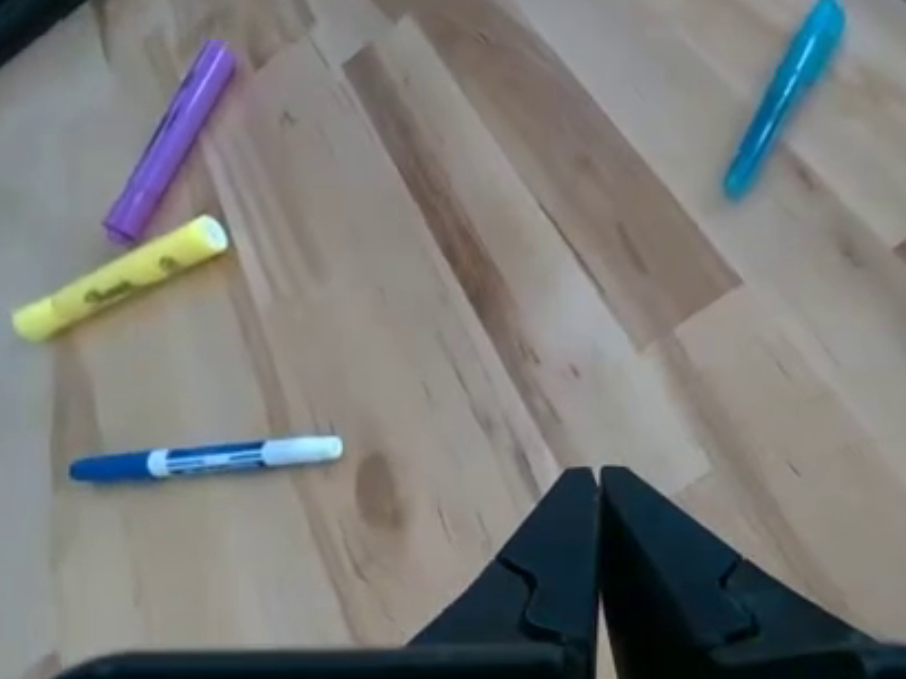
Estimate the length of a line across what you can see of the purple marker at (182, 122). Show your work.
Real size ≈ 12.2 cm
Edges: (114, 241), (225, 47)
Apparent size = sqrt((225 - 114)^2 + (241 - 47)^2) = 224 px
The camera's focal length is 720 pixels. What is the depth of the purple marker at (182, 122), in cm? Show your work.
Depth = focal length * real size / apparent size = 720 * 12.2 / 224 = 39.2 cm
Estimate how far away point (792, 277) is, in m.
0.242
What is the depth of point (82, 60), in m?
0.463
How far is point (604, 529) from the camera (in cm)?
8.4
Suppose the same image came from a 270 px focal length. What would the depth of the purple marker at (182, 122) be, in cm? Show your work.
Depth = focal length * real size / apparent size = 270 * 12.2 / 224 = 14.7 cm
